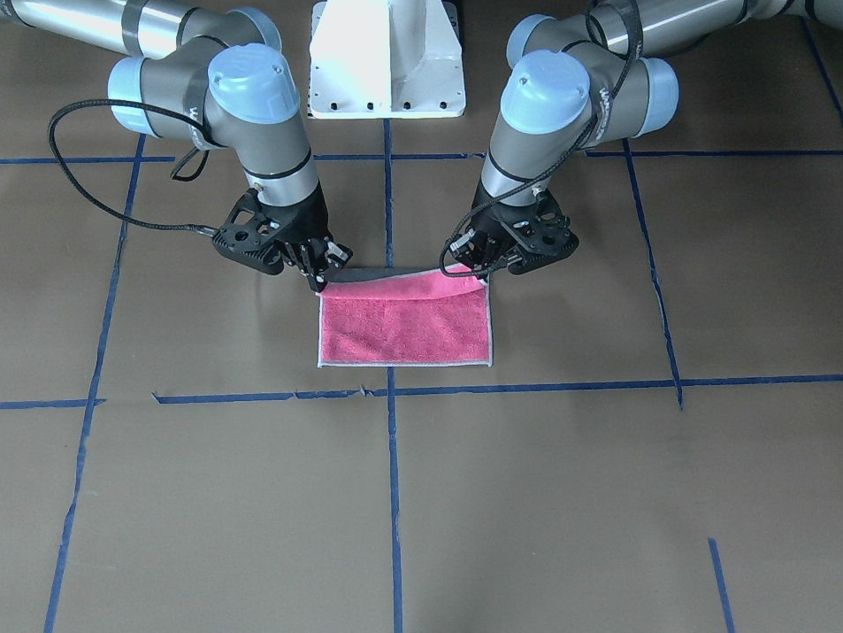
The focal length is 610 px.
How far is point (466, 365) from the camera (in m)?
0.854
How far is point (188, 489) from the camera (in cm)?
77.4
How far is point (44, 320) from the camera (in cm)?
85.3
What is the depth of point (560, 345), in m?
0.878
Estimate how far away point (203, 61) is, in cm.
62.8
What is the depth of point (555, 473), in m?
0.801
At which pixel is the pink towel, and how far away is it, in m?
(437, 318), 0.882 m
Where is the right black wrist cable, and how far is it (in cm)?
(199, 122), 59.4 cm
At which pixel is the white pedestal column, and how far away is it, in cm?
(371, 56), 100.5 cm
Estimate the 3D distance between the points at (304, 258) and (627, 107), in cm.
41.2
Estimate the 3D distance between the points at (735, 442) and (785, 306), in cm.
24.1
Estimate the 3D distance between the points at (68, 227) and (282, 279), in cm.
33.8
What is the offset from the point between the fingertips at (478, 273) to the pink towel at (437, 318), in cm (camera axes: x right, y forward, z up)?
-5.7, 2.5, -6.3
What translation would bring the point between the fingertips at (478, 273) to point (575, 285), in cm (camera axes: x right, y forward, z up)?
15.0, 6.0, -1.4
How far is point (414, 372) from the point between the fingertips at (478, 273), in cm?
16.5
